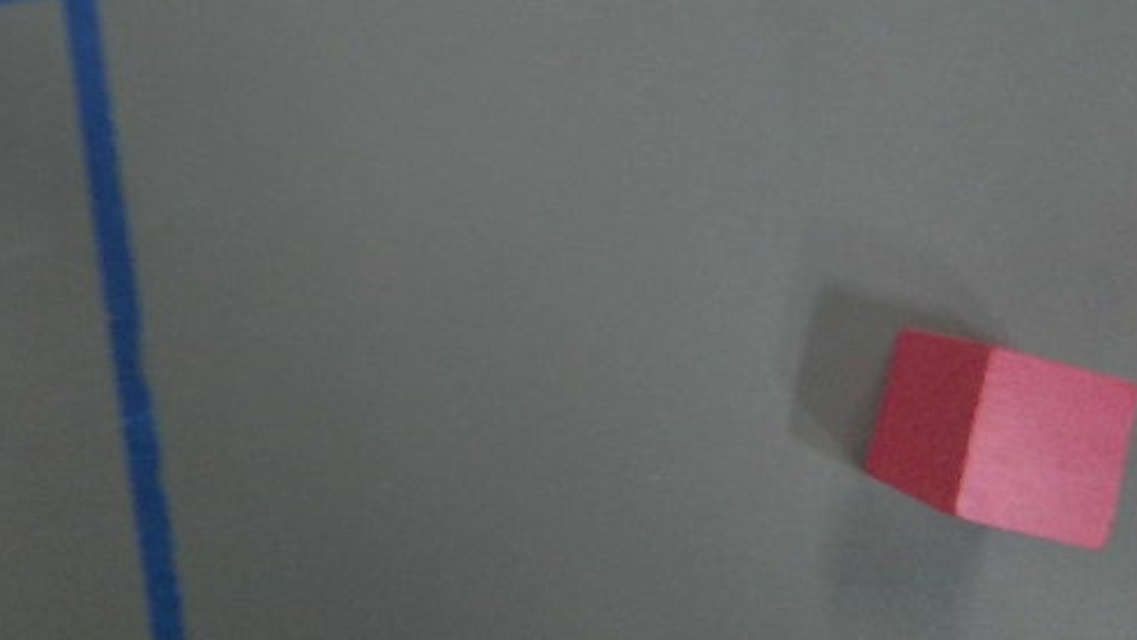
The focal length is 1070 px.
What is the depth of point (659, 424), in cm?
35.2
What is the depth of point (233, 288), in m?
0.34
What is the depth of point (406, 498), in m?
0.34
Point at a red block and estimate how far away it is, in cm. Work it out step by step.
Location: (1011, 440)
Endpoints: (983, 521), (1023, 355)
Size in pixels = √((1023 - 983)² + (521 - 355)²) = 171 px
True size ≈ 5.1 cm
Depth = focal length · true size / size in pixels = 1070 · 5.1 / 171 = 31.9 cm
